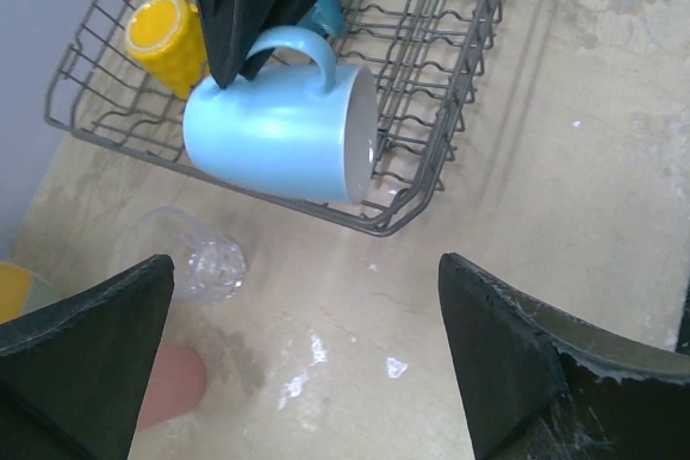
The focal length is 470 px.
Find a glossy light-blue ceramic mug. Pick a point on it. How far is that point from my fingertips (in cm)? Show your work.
Where the fingertips would meet: at (304, 267), depth ≈ 14.8 cm
Glossy light-blue ceramic mug: at (291, 134), depth ≈ 24.2 cm
Ahead = object depth - fingertip depth = 24.2 - 14.8 = 9.4 cm
Right of the fingertips ≈ -1.2 cm
Down from the fingertips ≈ -5.3 cm
Straight-line distance = √(ahead² + right² + down²) = √(9.4² + (-1.2)² + (-5.3)²) = 10.9 cm
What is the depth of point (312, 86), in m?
0.245
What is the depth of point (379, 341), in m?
0.390
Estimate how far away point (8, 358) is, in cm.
7.3
